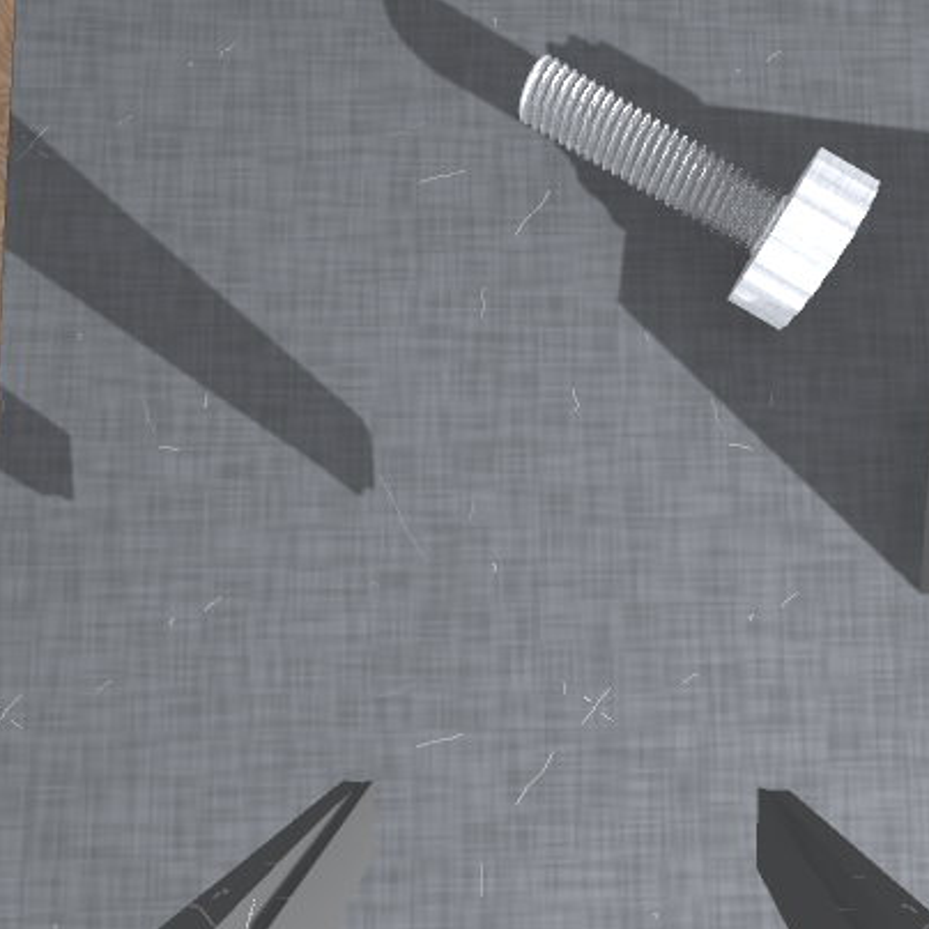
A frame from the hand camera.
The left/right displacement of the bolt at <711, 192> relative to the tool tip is 3 cm to the right.
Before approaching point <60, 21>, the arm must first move 14 cm to the left and 19 cm up.
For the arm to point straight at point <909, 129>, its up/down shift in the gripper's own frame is 16 cm up.
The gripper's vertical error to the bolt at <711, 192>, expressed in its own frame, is 13 cm up.
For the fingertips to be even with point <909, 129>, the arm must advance 7 cm.
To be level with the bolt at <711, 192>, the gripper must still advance 4 cm.
